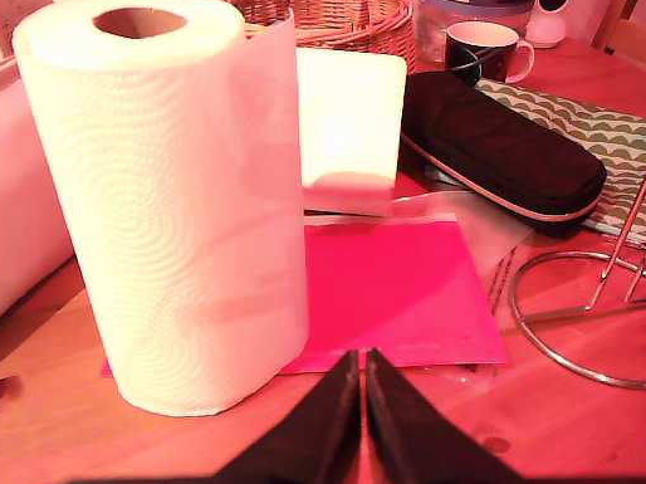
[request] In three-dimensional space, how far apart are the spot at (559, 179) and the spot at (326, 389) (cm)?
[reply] 40
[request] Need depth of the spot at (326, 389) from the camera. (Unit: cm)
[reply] 11
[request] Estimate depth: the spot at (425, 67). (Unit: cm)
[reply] 75
